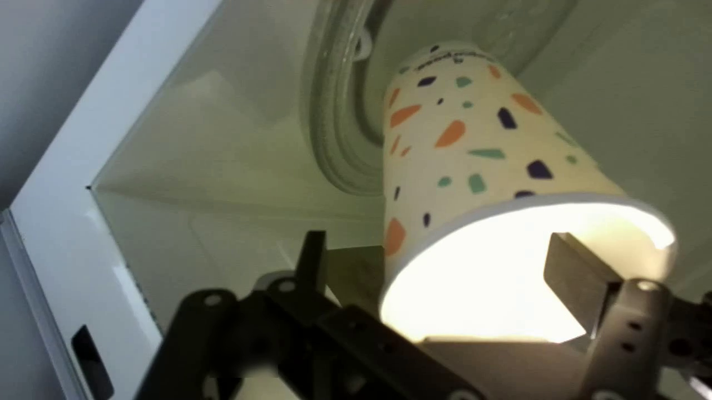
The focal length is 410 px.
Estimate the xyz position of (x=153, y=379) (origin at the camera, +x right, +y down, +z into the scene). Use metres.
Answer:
(-0.041, 0.035, 0.081)

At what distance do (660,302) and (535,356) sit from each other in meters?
0.04

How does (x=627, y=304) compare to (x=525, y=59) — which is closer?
(x=627, y=304)

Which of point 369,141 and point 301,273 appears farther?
point 369,141

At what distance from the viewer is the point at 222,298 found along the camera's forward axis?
0.11 metres

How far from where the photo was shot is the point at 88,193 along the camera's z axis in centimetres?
14.3

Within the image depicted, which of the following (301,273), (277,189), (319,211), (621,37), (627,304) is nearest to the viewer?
(627,304)

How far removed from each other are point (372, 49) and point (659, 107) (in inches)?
11.33

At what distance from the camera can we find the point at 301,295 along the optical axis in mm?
110

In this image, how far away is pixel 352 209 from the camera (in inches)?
11.68

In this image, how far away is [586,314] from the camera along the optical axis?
13.2 centimetres

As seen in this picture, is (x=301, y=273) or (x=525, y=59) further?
(x=525, y=59)

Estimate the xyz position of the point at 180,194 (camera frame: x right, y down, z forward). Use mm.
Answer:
(-75, -3, 172)

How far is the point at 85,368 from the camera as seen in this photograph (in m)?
0.14

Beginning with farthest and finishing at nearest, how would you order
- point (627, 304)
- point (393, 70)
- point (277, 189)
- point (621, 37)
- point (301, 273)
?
1. point (621, 37)
2. point (277, 189)
3. point (393, 70)
4. point (301, 273)
5. point (627, 304)

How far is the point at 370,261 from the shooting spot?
278 millimetres

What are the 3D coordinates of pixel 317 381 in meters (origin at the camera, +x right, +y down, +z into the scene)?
(-0.010, 0.043, 0.097)

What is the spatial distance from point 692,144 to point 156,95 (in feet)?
1.24

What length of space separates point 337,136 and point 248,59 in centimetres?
6.6

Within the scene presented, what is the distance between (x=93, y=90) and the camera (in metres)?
0.14

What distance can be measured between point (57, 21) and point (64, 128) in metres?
0.04

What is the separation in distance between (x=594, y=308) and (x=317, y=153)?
0.427 feet

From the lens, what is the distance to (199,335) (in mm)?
93
